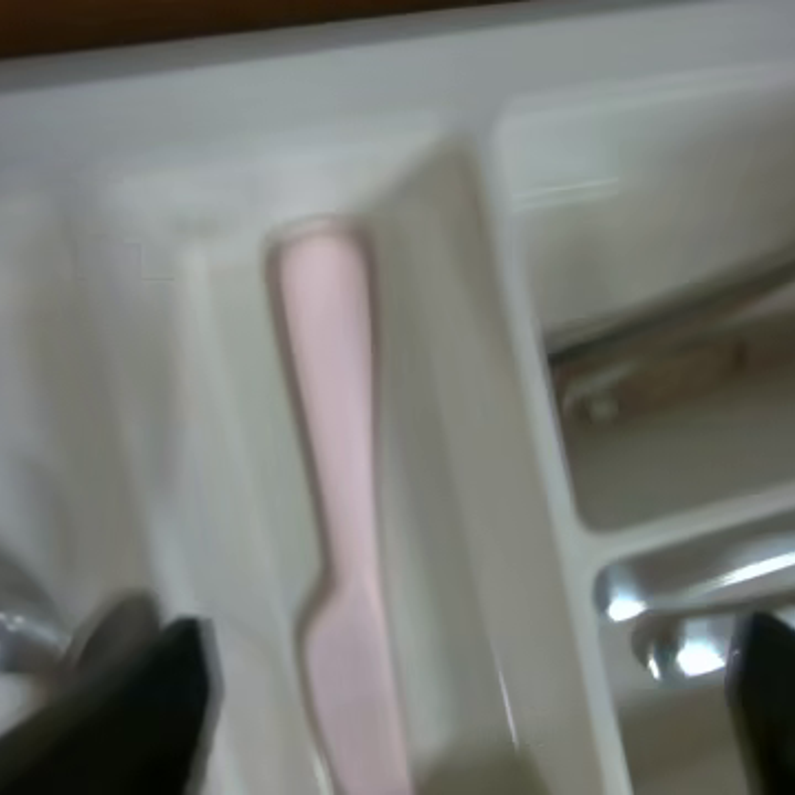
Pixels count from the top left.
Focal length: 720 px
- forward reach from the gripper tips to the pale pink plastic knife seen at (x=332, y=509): 4 inches
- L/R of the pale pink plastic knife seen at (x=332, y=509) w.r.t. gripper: left
